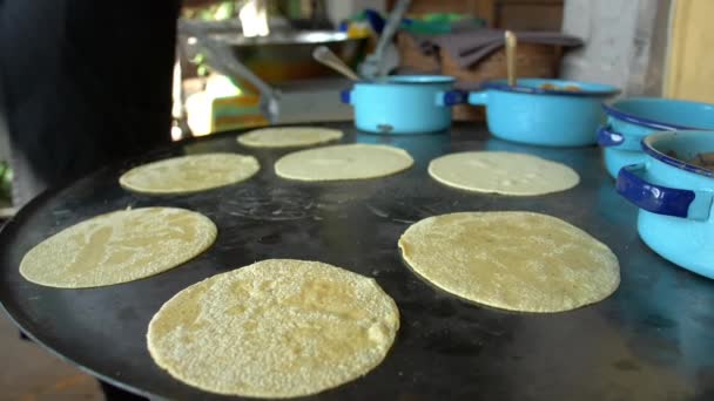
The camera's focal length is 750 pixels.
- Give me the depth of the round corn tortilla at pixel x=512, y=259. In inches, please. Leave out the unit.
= 20.9
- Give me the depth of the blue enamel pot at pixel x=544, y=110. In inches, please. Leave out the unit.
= 29.5
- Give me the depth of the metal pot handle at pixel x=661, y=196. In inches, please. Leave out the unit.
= 18.9
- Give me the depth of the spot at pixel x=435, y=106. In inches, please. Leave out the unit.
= 31.8
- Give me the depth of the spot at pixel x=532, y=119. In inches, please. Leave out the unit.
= 29.8
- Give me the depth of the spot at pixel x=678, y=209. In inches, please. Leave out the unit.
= 18.9
